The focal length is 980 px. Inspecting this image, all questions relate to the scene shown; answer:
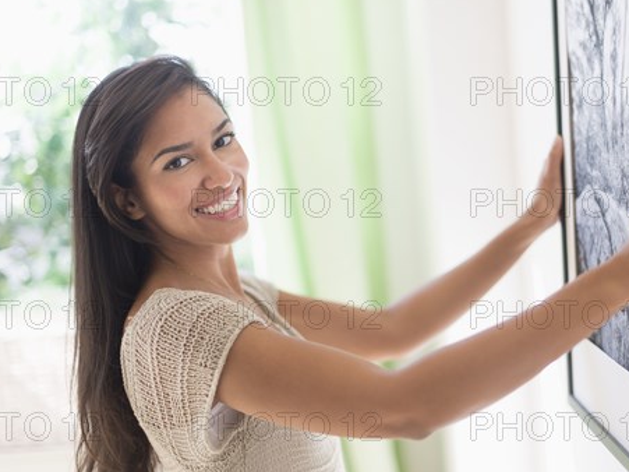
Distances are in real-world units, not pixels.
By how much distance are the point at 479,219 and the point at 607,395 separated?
2.64 ft

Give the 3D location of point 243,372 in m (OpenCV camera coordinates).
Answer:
(-0.09, 0.17, 1.25)

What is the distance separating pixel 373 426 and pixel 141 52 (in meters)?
1.69

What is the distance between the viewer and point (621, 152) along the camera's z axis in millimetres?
1115

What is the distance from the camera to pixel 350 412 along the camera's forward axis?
46.0 inches

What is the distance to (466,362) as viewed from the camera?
110cm

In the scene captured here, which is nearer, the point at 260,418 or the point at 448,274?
the point at 260,418

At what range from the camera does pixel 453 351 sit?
113 cm

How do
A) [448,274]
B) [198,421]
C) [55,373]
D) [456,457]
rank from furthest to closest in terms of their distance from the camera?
[55,373], [456,457], [448,274], [198,421]

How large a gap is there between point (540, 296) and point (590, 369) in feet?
1.57

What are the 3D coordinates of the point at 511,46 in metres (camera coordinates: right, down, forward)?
(0.39, -0.38, 1.94)

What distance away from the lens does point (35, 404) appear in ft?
8.38

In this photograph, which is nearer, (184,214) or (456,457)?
(184,214)

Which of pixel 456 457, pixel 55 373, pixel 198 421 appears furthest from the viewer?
pixel 55 373

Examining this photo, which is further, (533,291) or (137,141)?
(533,291)

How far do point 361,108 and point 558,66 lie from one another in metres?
0.94

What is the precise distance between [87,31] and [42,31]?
12 centimetres

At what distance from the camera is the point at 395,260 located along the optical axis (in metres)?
2.33

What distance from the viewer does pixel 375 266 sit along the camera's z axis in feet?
7.72

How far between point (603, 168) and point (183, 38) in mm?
1598

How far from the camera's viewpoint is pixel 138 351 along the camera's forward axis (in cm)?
135

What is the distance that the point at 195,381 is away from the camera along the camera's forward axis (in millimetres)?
1284

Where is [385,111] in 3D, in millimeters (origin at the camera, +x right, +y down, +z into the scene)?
(168, -295, 2312)
